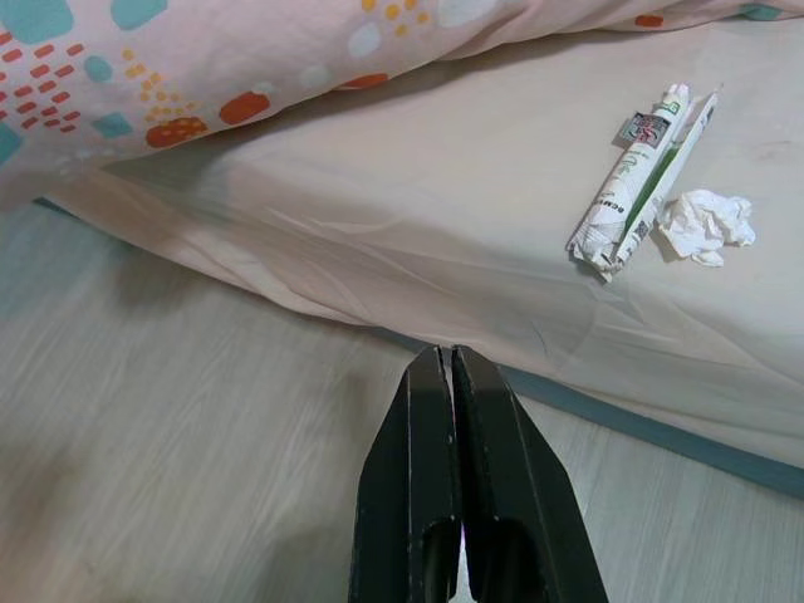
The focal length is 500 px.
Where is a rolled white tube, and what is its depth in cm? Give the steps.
Location: (641, 176)
Edges: (615, 164), (668, 193)
Size in pixels = sqrt((668 - 615)^2 + (193 - 164)^2) = 60 px
Physical size: about 3.5 cm
Distance = focal length * physical size / size in pixels = 500 * 3.5 / 60 = 29.2 cm
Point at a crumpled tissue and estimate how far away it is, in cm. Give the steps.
Location: (706, 225)
Edges: (699, 263), (713, 192)
Size in pixels = sqrt((713 - 699)^2 + (263 - 192)^2) = 72 px
Physical size: about 4.3 cm
Distance = focal length * physical size / size in pixels = 500 * 4.3 / 72 = 29.9 cm
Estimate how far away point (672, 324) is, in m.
0.298
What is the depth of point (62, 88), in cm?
26.3
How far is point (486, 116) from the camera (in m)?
0.334
